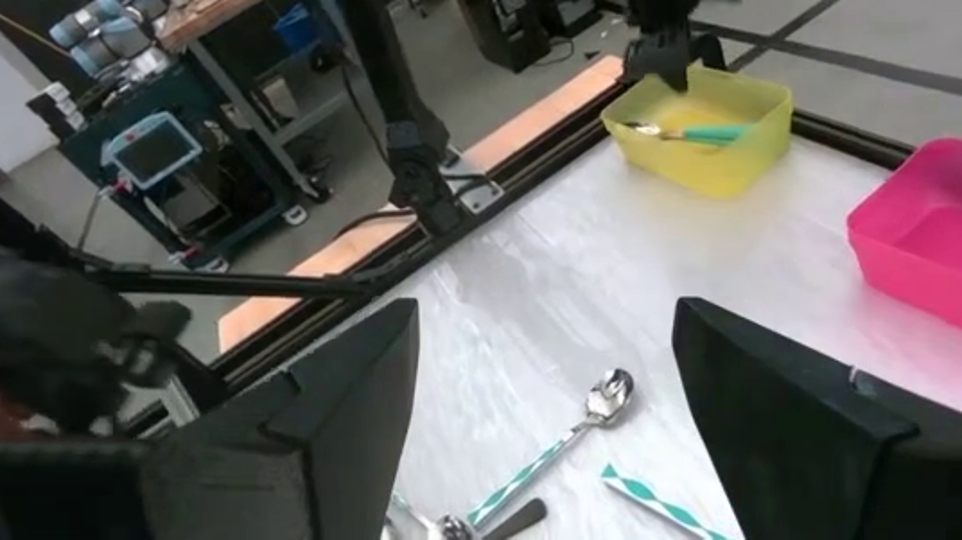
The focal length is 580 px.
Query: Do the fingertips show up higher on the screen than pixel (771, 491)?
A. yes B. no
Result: A.
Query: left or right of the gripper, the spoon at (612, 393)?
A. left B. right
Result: B.
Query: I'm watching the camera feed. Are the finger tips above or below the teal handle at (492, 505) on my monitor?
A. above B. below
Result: A.
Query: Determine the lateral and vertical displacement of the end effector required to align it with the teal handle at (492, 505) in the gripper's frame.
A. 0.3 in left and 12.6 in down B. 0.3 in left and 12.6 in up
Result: A.
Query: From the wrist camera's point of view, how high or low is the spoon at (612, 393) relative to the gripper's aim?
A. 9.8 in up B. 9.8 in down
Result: B.
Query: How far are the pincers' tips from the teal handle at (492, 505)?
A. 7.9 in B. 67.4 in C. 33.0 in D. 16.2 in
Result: D.
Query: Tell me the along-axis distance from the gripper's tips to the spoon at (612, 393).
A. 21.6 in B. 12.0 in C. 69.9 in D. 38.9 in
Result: B.
